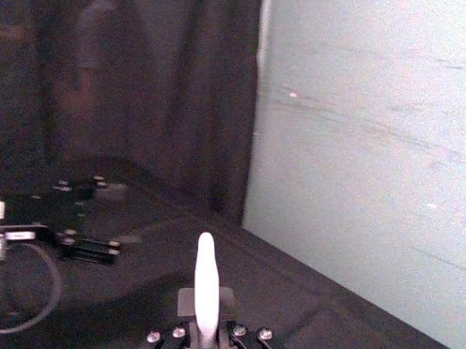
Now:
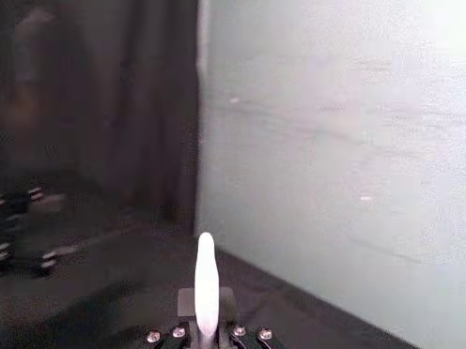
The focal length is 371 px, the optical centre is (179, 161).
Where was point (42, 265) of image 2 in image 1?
[107, 252]
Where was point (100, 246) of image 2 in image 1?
[155, 235]
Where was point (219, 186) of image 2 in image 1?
[270, 181]
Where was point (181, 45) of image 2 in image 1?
[241, 36]
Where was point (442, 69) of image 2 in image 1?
out of view
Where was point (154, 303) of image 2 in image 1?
hidden
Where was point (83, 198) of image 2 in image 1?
[137, 185]
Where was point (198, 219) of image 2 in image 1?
[247, 213]
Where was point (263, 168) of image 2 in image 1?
[319, 166]
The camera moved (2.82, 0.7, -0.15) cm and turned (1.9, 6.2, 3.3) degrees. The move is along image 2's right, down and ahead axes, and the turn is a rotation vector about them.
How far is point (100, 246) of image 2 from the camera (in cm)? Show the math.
Same point in image 1: (155, 235)
Lens distortion: small
Without the rotation = (155, 235) rotated by (-1.9, -6.2, -3.3) degrees = (119, 251)
Disparity in x = 119 - 100 = 19 px
Pixels from centre = 119 - 179 = -60 px
Depth = (focal length * move right - pixels from centre * move ahead) / disparity = (371 * 2.82 - (-60) * (-0.15)) / 19 = (1046.22 - 9) / 19 = 1037.22 / 19 = 54.6 cm
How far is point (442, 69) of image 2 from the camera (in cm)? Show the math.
Same point in image 1: out of view, so can't triangulate
Estimated depth ≈ 57.7 cm
